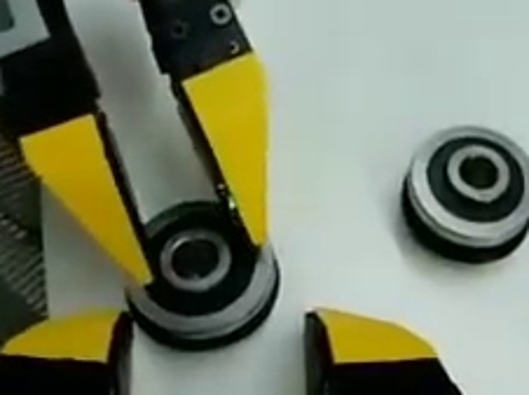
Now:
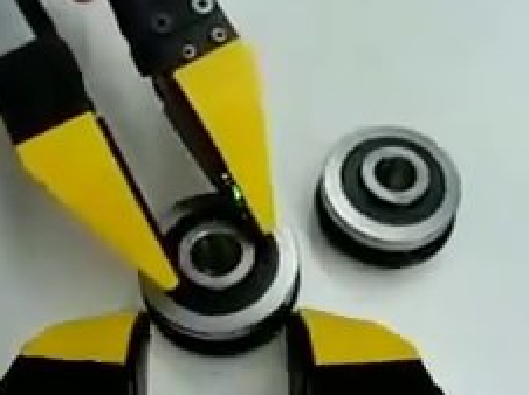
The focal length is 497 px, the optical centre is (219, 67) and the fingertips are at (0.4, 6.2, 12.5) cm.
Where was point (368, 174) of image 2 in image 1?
[453, 172]
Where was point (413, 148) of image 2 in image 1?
[494, 148]
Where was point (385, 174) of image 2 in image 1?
[468, 172]
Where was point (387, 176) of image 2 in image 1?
[471, 174]
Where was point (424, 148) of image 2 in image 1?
[504, 148]
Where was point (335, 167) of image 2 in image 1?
[422, 164]
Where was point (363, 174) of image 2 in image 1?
[449, 172]
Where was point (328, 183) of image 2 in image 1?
[416, 180]
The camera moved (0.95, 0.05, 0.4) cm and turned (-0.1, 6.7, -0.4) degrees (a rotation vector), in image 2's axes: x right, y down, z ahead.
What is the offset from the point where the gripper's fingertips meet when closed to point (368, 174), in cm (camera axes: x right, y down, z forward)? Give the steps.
Same point in image 1: (453, 172)
Lens distortion: too large to triangulate
Estimated depth ≈ 13.2 cm
Right of the camera ≈ 4.2 cm
Down from the camera ≈ 3.0 cm
Offset = (right, down, depth) - fingertips = (4.2, 3.0, 13.2) - (0.4, 6.2, 12.5) = (3.8, -3.2, 0.7) cm
Between the fingers? no
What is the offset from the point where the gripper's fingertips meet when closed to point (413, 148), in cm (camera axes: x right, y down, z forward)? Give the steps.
Same point in image 1: (494, 148)
Lens distortion: too large to triangulate
Estimated depth ≈ 13.9 cm
Right of the camera ≈ 5.8 cm
Down from the camera ≈ 2.4 cm
Offset = (right, down, depth) - fingertips = (5.8, 2.4, 13.9) - (0.4, 6.2, 12.5) = (5.4, -3.8, 1.4) cm
Between the fingers? no
